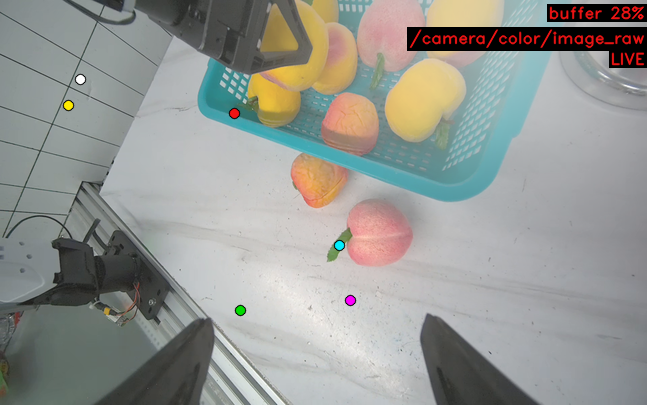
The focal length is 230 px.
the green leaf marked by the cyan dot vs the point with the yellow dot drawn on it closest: the green leaf marked by the cyan dot
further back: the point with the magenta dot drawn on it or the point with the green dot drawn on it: the point with the green dot drawn on it
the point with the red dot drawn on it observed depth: 34.5 centimetres
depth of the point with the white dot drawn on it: 49.8 centimetres
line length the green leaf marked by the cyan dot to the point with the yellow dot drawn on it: 67.1 centimetres
